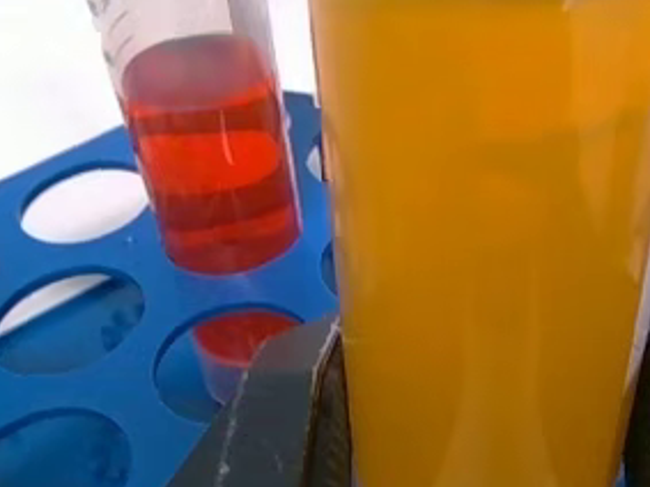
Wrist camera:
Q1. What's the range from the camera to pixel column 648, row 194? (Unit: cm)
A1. Approx. 6.5cm.

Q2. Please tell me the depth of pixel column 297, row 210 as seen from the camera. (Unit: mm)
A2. Approx. 175mm.

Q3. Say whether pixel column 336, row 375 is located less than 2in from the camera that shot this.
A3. No.

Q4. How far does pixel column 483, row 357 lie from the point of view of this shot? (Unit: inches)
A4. Approx. 2.7in.

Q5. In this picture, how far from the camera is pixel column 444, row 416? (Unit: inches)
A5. Approx. 2.9in.

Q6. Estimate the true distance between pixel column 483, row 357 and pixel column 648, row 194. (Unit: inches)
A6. Approx. 0.7in.

